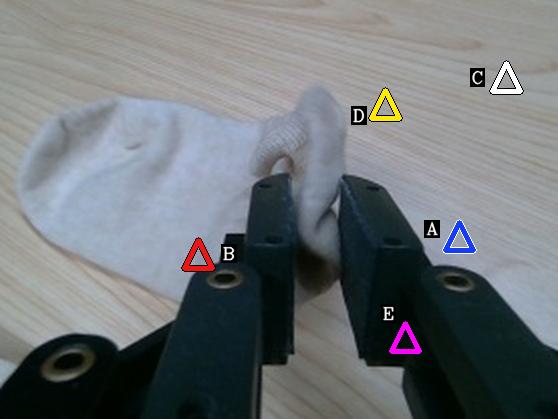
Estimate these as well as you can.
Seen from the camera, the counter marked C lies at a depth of 19 centimeters.
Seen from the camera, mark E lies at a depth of 8 centimeters.
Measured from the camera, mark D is 19 centimeters away.
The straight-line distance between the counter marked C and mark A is 8 centimeters.
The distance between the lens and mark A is 15 centimeters.
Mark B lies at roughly 16 centimeters from the camera.
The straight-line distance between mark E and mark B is 10 centimeters.
